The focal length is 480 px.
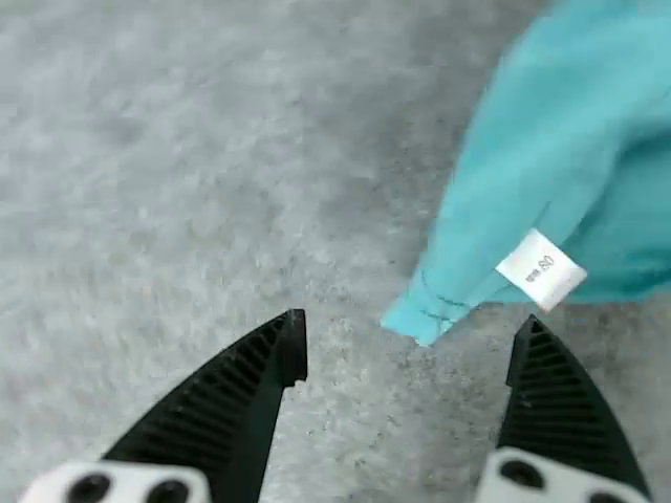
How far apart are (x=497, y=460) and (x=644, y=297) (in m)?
0.122

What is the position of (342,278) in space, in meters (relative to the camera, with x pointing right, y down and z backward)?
(0.007, 0.011, -0.164)

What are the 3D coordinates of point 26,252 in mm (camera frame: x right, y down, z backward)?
(-102, 2, -165)

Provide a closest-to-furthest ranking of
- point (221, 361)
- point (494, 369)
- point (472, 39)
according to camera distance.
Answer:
1. point (221, 361)
2. point (472, 39)
3. point (494, 369)

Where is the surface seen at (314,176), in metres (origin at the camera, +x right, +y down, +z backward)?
(-0.003, -0.023, -0.155)

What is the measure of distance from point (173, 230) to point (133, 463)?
0.094 meters

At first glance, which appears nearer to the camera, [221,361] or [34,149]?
[221,361]

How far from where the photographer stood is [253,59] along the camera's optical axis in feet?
0.478

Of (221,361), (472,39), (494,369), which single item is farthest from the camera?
(494,369)

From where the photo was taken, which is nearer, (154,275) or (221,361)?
(221,361)

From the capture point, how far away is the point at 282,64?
14.6 cm

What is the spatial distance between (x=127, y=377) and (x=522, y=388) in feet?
0.458

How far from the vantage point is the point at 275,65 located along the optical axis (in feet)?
0.479

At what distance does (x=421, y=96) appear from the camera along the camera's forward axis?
0.483 feet

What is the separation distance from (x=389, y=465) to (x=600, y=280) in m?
0.101

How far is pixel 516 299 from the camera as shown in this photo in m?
0.159

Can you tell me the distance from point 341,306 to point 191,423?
0.275ft

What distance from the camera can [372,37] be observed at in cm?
14.3

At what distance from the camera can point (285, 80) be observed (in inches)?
5.79

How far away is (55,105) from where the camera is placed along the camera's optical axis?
151mm

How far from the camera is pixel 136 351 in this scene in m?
0.174

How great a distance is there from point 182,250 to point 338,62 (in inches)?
3.14
